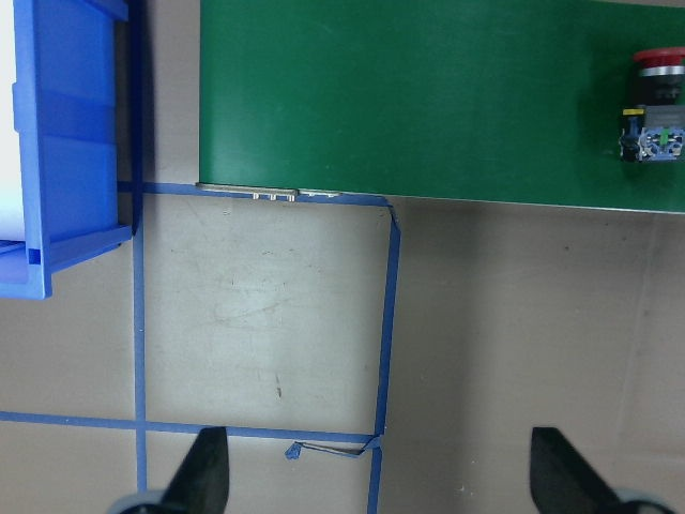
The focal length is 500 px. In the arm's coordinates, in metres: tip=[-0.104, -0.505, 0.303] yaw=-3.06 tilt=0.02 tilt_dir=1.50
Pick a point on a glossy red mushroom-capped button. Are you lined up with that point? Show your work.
Glossy red mushroom-capped button: at (667, 56)
Where the gripper would land: (362, 275)
Error right in the image ≈ 0.215 m
Error up in the image ≈ 0.168 m
Image right, in the arm's axes = (cos(yaw), sin(yaw)) = (cos(-3.06), sin(-3.06)) = (-0.997, -0.082)
Image up, in the arm's axes = (-sin(yaw), cos(yaw)) = (0.082, -0.997)
Move = error right × image right + error up × image up = 0.215 × (-0.997, -0.082) + 0.168 × (0.082, -0.997) = (-0.201, -0.185) m
New position = tip + move = (-0.104, -0.505) + (-0.201, -0.185) = (-0.305, -0.690) m
Length of the move = √((-0.201)² + (-0.185)²) = 0.273 m
Lined up (within 0.02 m)? 0.273 ≥ 0.02, so no
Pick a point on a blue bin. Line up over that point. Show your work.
Blue bin: at (65, 99)
Where the gripper would land: (362, 275)
Error right in the image ≈ -0.215 m
Error up in the image ≈ 0.149 m
Image right, in the arm's axes = (cos(yaw), sin(yaw)) = (cos(-3.06), sin(-3.06)) = (-0.997, -0.082)
Image up, in the arm's axes = (-sin(yaw), cos(yaw)) = (0.082, -0.997)
Move = error right × image right + error up × image up = -0.215 × (-0.997, -0.082) + 0.149 × (0.082, -0.997) = (0.227, -0.131) m
New position = tip + move = (-0.104, -0.505) + (0.227, -0.131) = (0.123, -0.636) m
Length of the move = √(0.227² + (-0.131)²) = 0.262 m
Already lined up (within 0.02 m)? 0.262 ≥ 0.02, so no
